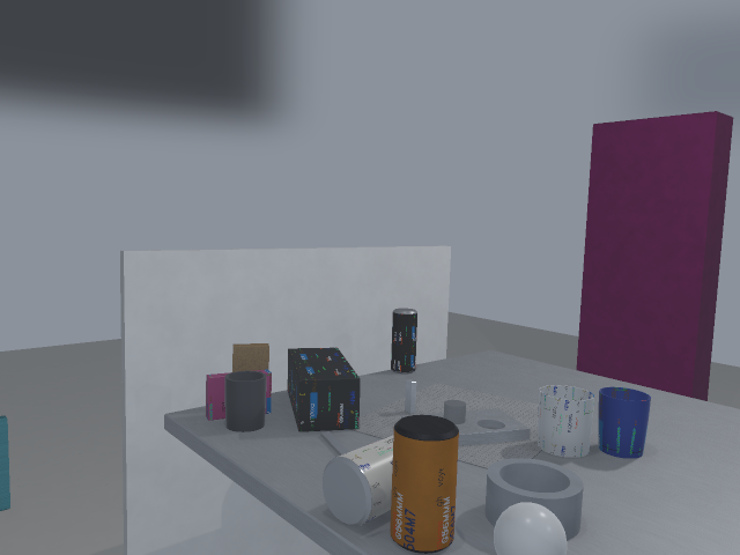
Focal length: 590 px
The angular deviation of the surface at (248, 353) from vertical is 1 degree.
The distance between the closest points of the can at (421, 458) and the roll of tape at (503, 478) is 5.2 centimetres.
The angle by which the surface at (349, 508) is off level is 90 degrees.
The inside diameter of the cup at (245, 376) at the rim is 5.6 centimetres.
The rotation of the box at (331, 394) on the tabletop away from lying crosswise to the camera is 78 degrees.
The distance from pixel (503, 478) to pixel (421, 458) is 16.4 centimetres.
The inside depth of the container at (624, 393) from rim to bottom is 8.3 centimetres.
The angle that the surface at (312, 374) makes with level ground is 1 degree.
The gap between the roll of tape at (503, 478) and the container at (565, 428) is 14.1 centimetres.
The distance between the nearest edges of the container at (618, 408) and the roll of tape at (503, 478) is 19.4 centimetres.
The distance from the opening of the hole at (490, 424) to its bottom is 1.2 centimetres.
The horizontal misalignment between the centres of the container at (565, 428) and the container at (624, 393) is 8.5 centimetres.
